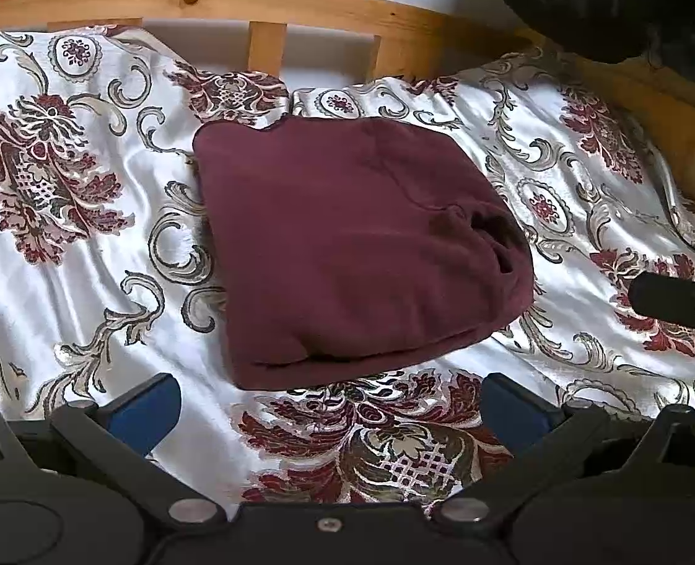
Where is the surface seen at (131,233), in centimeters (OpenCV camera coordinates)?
(-16.0, -3.6, 31.7)

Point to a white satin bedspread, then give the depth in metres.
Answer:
(15, 272), 0.222 metres

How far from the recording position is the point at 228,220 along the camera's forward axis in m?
0.32

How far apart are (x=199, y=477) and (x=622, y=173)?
598 mm

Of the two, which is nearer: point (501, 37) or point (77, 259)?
point (77, 259)

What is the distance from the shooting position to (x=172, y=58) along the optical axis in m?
0.48

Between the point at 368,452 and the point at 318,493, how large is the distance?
3.6cm

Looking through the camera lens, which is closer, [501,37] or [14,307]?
[14,307]

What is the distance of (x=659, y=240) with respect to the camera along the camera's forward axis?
1.422 ft

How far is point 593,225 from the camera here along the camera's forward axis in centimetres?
46.1

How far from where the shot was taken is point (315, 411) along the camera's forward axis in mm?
231

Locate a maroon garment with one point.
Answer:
[355,248]

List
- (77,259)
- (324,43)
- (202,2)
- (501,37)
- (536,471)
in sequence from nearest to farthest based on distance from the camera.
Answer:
1. (536,471)
2. (77,259)
3. (202,2)
4. (324,43)
5. (501,37)

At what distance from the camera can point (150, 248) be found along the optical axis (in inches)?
12.13

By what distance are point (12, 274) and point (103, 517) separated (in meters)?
0.23

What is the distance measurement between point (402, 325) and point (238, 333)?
0.328ft

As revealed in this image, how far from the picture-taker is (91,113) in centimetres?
36.2

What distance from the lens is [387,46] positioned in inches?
23.65

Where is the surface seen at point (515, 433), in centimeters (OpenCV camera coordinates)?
(4.5, 4.1, 11.5)
